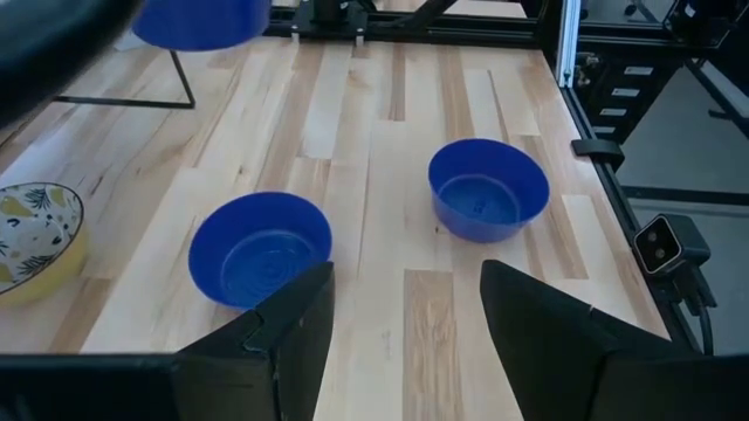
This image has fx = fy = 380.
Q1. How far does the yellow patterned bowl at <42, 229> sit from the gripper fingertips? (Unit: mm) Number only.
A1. 417

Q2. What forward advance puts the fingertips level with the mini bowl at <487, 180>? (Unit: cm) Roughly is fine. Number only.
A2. 33

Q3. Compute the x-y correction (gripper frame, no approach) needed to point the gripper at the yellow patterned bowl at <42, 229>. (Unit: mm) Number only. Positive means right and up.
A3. -334, -82

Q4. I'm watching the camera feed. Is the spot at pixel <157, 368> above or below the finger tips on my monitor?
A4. below

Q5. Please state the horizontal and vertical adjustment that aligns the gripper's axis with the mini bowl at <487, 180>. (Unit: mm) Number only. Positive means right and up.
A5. +117, -58

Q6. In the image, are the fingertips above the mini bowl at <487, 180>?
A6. no

